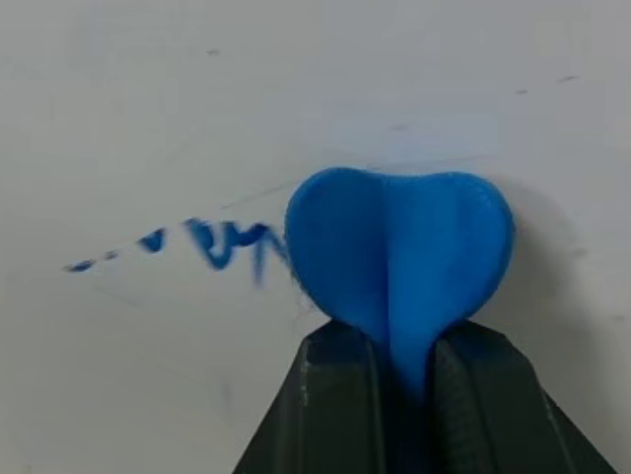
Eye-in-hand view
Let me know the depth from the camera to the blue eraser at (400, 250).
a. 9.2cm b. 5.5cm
a. 9.2cm

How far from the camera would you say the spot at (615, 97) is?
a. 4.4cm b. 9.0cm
b. 9.0cm

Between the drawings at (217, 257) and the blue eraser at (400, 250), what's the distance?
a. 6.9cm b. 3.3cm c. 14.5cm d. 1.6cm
b. 3.3cm

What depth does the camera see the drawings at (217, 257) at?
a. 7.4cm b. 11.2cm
b. 11.2cm

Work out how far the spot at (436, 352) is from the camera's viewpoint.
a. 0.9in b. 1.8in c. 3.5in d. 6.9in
c. 3.5in

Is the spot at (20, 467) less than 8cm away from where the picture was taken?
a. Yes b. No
b. No

